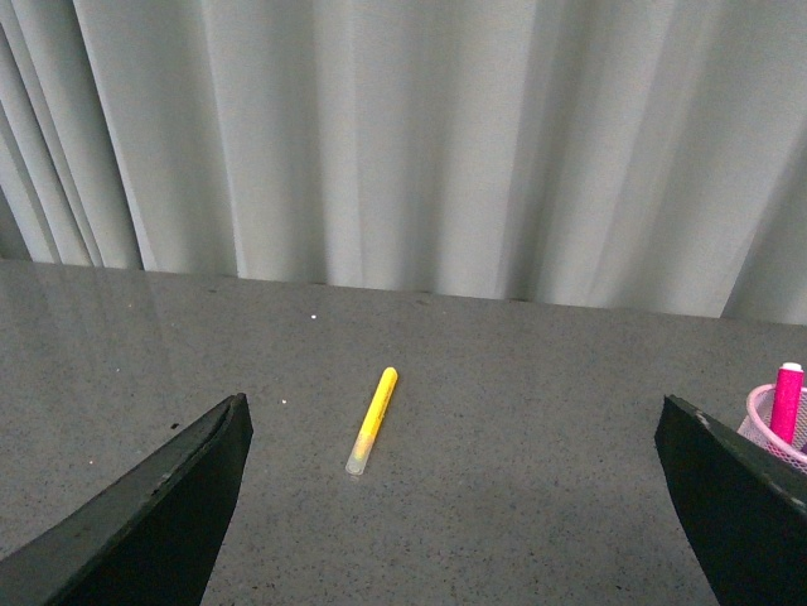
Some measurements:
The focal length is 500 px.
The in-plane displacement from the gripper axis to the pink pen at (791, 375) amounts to 11 in right and 6 in down.
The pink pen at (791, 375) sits 15 in from the gripper's fingertips.
